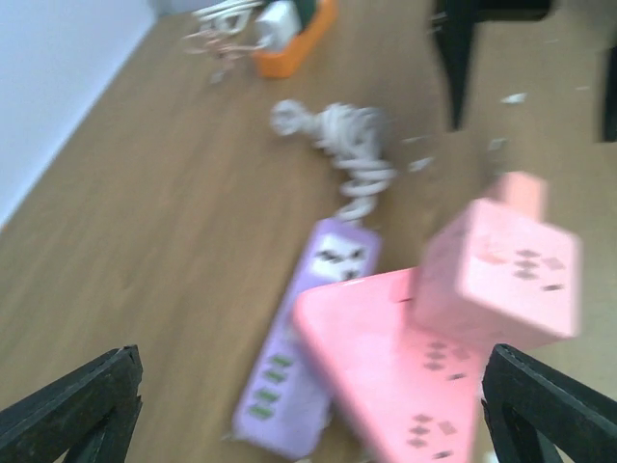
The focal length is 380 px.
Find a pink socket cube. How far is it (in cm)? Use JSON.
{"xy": [497, 280], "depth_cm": 17.8}
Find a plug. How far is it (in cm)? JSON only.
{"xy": [277, 24], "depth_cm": 44.1}
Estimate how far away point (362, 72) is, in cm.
45.8
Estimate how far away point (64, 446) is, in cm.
6.8
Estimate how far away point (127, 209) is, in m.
0.422
